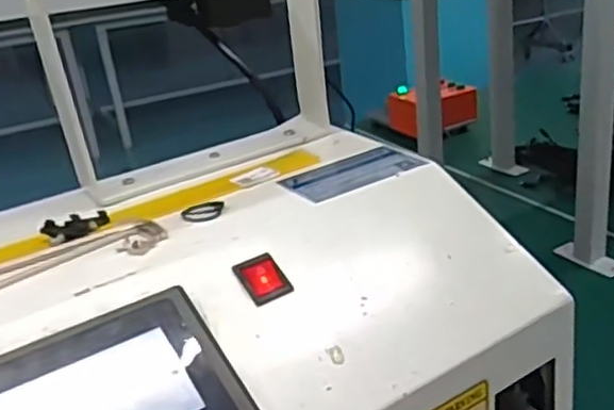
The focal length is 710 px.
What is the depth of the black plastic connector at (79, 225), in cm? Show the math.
Opposite edges: (40, 234), (110, 218)
Real span ~ 4.6 cm
Apparent span = sqrt((110 - 40)**2 + (234 - 218)**2) = 72 px
Depth = focal length * real span / apparent span = 710 * 4.6 / 72 = 45.4 cm
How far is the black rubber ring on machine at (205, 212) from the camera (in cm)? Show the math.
Opposite edges: (180, 215), (224, 206)
Real span ~ 3.1 cm
Apparent span = sqrt((224 - 180)**2 + (215 - 206)**2) = 45 px
Depth = focal length * real span / apparent span = 710 * 3.1 / 45 = 48.9 cm
